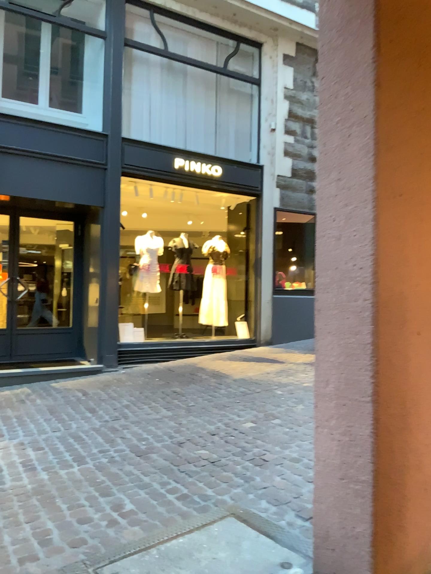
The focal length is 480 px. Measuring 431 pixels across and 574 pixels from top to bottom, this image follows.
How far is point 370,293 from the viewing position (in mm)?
1733

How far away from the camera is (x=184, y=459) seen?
3.21 metres

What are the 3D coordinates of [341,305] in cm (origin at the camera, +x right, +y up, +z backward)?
(48, -9, -183)

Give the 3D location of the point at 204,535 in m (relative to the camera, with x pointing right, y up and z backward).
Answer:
(-0.05, -1.20, -2.26)

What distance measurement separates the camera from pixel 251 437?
3.58m

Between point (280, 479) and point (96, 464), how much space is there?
124 cm

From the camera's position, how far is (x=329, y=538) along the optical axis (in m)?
1.82

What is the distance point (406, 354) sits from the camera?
174cm

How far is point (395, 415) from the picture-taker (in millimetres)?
1754

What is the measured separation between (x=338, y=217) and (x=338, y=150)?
264 millimetres

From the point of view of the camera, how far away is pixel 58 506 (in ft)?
8.60

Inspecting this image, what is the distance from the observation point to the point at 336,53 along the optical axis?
189cm

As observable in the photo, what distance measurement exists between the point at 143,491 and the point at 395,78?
2444 mm

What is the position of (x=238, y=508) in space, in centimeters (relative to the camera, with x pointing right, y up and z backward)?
(12, -119, -250)

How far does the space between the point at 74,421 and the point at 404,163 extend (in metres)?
3.57

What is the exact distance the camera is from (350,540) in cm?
177

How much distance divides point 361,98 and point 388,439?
49.6 inches

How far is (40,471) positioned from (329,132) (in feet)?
8.98
